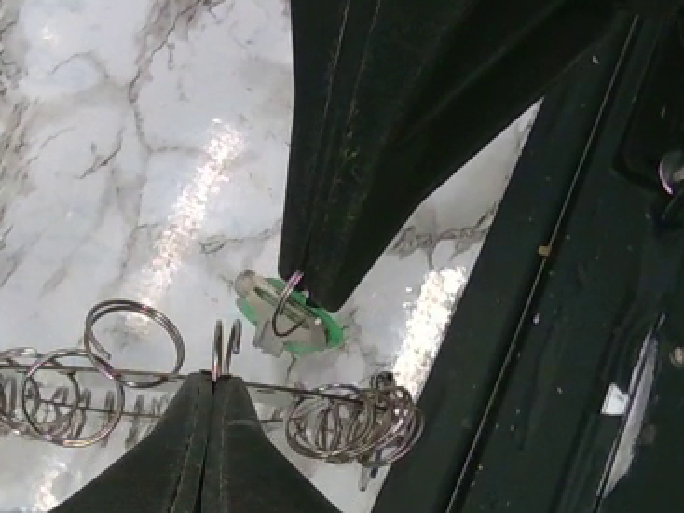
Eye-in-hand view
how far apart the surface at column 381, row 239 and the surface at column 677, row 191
0.320 metres

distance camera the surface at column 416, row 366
0.363 metres

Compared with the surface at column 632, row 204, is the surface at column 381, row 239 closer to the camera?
Yes

